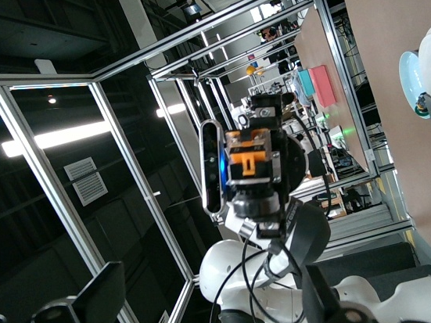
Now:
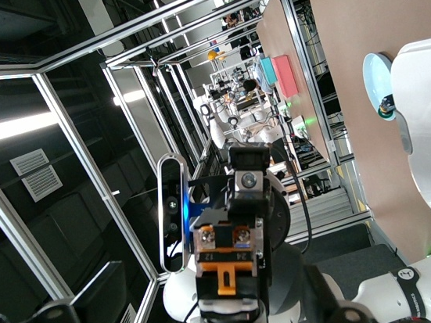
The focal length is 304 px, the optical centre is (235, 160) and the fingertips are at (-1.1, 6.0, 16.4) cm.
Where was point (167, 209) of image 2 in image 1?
[207, 163]
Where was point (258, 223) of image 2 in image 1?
[276, 155]
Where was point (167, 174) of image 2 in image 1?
[207, 135]
